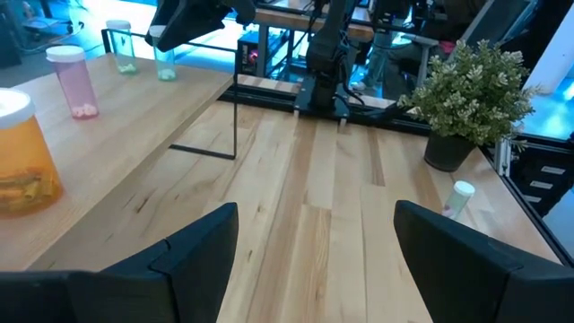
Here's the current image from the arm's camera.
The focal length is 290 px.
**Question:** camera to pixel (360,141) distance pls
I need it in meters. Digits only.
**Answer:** 0.609

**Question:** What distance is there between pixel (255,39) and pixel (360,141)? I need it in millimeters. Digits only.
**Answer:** 2128

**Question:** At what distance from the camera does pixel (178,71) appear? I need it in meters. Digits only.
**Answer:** 0.403

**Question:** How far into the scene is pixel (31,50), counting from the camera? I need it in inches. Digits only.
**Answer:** 119.1

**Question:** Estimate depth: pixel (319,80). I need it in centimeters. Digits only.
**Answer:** 63.9

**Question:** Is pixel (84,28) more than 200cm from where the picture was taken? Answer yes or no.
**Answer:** yes

